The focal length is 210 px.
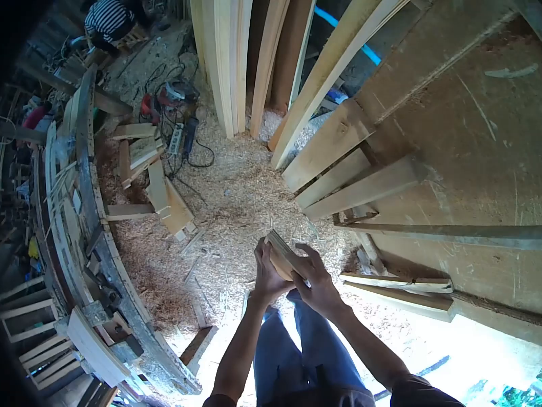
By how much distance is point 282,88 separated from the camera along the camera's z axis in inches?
36.70

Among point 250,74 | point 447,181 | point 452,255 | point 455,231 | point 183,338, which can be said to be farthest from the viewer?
point 183,338

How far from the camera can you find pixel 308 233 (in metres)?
1.136

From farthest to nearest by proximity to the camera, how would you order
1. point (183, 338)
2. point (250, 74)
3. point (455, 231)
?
point (183, 338), point (250, 74), point (455, 231)

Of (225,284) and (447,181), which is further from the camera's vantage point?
(225,284)

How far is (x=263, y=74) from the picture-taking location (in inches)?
25.77

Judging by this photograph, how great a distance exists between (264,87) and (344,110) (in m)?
0.375

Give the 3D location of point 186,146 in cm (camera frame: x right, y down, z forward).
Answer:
(-53.1, -34.9, 119.9)

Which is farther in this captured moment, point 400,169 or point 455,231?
point 400,169

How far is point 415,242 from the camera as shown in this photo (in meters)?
0.606

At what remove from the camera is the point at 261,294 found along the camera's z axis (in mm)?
461

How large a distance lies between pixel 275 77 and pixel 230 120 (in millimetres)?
312

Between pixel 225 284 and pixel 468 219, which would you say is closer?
pixel 468 219

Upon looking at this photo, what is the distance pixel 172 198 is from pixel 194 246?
33.6cm

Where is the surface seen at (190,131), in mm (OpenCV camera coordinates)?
(-513, -445, 1183)

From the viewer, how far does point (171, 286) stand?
118.4cm

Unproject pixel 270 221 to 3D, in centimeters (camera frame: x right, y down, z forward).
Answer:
(-0.5, 9.7, 115.5)

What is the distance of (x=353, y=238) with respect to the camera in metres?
1.151

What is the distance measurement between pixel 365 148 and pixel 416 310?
64.5 centimetres

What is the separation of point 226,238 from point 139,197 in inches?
26.28

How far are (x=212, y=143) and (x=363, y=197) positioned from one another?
0.946 meters

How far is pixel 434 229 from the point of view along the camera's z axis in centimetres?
36.7

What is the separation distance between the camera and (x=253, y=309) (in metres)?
0.445
